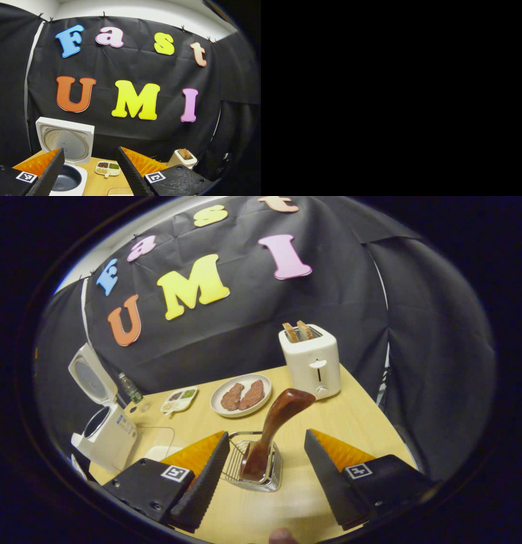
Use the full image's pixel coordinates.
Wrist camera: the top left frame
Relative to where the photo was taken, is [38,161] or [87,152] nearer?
[38,161]

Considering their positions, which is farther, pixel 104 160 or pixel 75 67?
pixel 75 67

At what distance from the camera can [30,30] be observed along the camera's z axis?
50.4 cm

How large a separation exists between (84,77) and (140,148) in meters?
0.722

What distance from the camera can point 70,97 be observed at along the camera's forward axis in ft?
2.375

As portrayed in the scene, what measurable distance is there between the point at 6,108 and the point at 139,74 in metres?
1.014

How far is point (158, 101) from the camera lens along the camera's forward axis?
2.653 ft

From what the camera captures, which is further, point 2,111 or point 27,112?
point 27,112

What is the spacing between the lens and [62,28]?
0.686 meters

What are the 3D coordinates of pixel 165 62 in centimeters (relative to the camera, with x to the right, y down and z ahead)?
(27.8, -29.0, 80.0)

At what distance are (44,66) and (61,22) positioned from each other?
53.2 cm

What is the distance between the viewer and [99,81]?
766mm

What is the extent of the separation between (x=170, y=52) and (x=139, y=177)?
918mm

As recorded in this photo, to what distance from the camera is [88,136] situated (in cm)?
32.8

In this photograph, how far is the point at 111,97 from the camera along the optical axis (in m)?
0.772

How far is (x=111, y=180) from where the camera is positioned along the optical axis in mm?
453

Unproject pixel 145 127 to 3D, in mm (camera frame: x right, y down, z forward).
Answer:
(115, 232, 791)
